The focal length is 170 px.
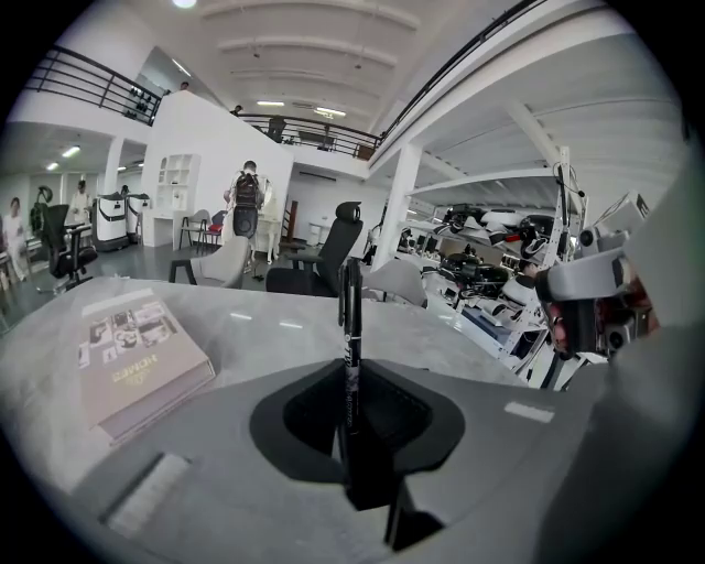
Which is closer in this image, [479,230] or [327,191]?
[479,230]

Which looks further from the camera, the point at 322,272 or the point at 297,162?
the point at 297,162

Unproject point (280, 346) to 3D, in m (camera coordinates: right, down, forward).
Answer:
(-0.130, 0.122, 0.276)

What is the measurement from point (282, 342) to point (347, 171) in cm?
503.1

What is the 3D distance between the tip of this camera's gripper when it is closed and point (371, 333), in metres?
0.289

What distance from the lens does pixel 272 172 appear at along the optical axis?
2.731m

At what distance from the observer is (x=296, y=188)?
452.3cm

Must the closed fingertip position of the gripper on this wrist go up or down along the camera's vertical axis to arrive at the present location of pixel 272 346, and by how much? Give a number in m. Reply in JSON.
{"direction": "down", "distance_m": 0.068}

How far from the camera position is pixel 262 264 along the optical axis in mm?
2770

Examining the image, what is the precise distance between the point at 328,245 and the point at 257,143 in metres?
3.048

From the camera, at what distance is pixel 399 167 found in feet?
7.490

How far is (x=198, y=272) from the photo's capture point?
0.791 m

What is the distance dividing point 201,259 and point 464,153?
3.693m

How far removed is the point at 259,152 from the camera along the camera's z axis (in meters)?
2.537

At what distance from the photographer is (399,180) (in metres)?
2.277

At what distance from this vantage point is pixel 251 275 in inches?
89.14

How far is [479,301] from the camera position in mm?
913

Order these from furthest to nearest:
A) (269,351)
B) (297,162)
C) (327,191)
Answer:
(327,191) > (297,162) > (269,351)

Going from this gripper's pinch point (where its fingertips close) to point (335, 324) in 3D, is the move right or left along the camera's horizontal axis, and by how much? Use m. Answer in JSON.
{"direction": "left", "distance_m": 0.048}

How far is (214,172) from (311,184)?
8.954ft

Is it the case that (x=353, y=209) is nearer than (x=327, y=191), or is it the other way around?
(x=353, y=209)

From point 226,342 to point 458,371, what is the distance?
1.532 feet

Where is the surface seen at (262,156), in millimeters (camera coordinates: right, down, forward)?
(-1744, -2388, 2583)

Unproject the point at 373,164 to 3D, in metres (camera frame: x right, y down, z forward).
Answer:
(0.587, -3.084, 3.942)

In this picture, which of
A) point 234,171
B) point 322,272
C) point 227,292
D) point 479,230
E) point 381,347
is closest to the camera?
point 381,347

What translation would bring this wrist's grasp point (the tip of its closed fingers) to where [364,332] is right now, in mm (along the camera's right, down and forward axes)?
(20, 73, 274)

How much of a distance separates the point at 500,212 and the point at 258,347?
1.523 m
